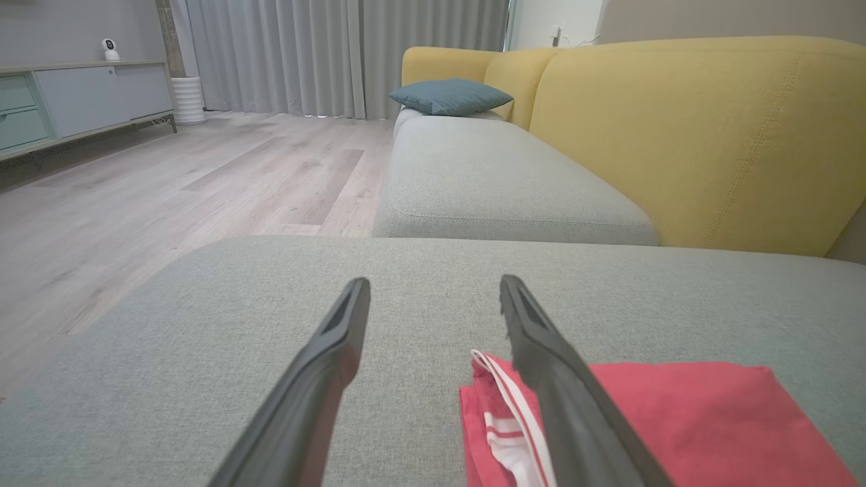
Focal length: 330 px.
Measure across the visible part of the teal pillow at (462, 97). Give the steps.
Actual size ~ 63.8 cm
Opposite edges: (390, 97), (512, 97)
Size in the image = 512 - 390 = 122 px
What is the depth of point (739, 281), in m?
0.370
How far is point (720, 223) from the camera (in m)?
0.582
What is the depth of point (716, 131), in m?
0.567
